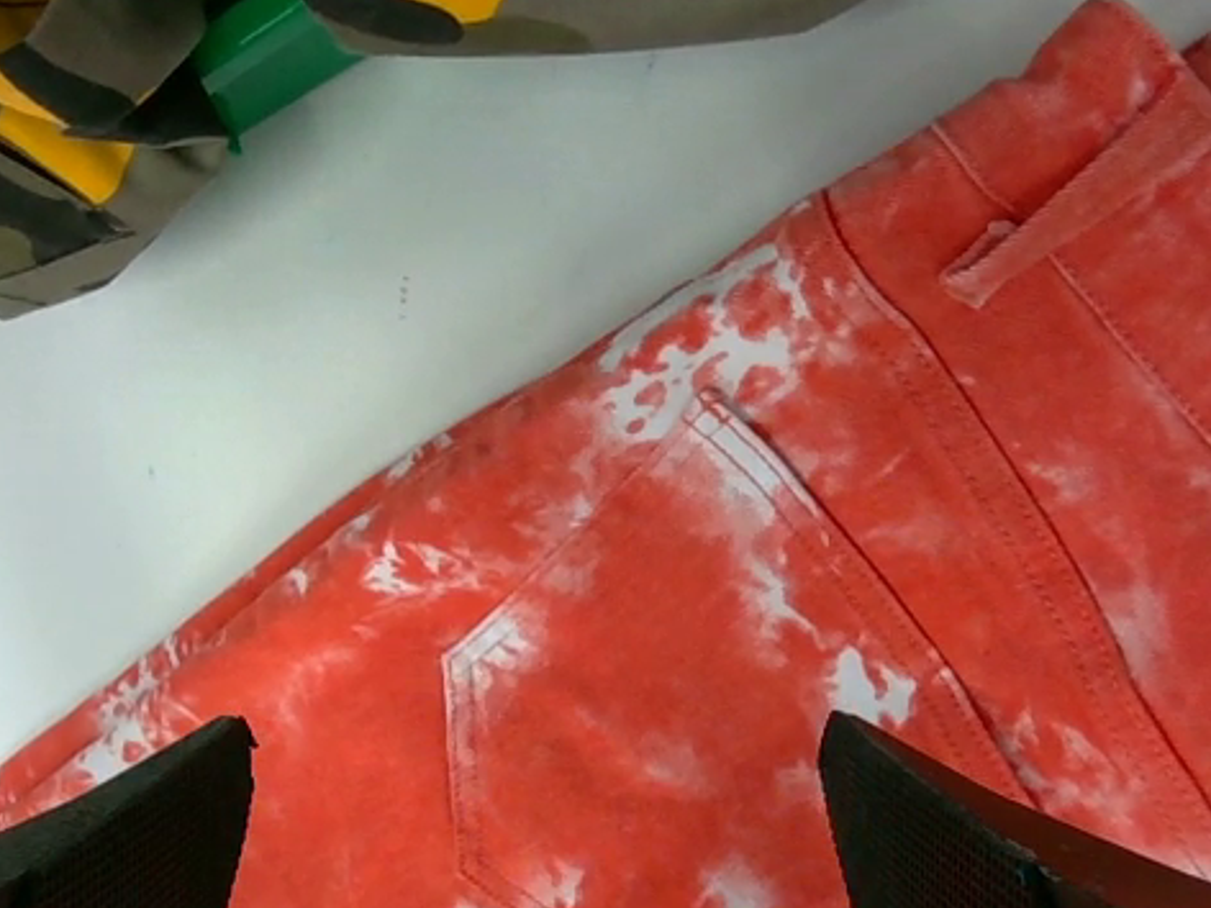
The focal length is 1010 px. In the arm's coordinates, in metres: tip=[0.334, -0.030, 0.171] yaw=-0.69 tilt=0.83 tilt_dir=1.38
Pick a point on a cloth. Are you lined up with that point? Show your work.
Cloth: pixel (381, 19)
Going straight down, the gripper lands at: (768, 603)
Gap right in the image ≈ -0.078 m
Gap up in the image ≈ 0.140 m
Image right, in the arm's axes = (cos(yaw), sin(yaw)) = (cos(-0.69), sin(-0.69)) = (0.771, -0.637)
Image up, in the arm's axes = (-sin(yaw), cos(yaw)) = (0.637, 0.771)
Move = gap right · image right + gap up · image up = -0.078 · (0.771, -0.637) + 0.140 · (0.637, 0.771) = (0.029, 0.158) m
Target = tip + move = (0.334, -0.030) + (0.029, 0.158) = (0.363, 0.128) m
Length of the move = √(0.029² + 0.158²) = 0.161 m
Lined up (within 0.02 m)? 0.161 ≥ 0.02, so no
